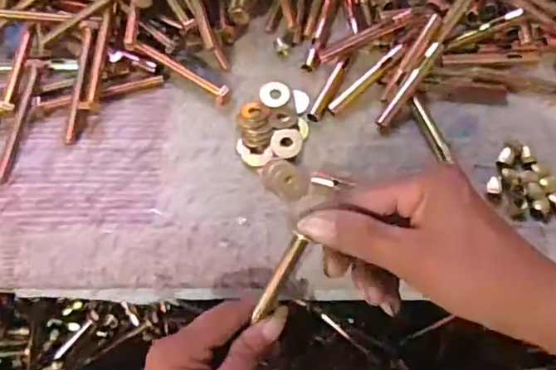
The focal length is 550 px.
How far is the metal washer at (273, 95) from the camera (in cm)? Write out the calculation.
Endpoints: (258, 95), (290, 95)
True size ≈ 2.7 cm
Size in the image = 290 - 258 = 32 px
Distance = focal length * true size / size in the image = 550 * 2.7 / 32 = 46.4 cm
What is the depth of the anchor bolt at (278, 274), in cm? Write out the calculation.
Endpoints: (301, 235), (255, 323)
True size ≈ 6.1 cm
Size in the image = sqrt((301 - 255)^2 + (323 - 235)^2) = 99 px
Distance = focal length * true size / size in the image = 550 * 6.1 / 99 = 33.9 cm
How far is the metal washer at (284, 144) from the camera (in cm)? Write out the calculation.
Endpoints: (269, 144), (303, 144)
True size ≈ 2.6 cm
Size in the image = 303 - 269 = 34 px
Distance = focal length * true size / size in the image = 550 * 2.6 / 34 = 42.1 cm
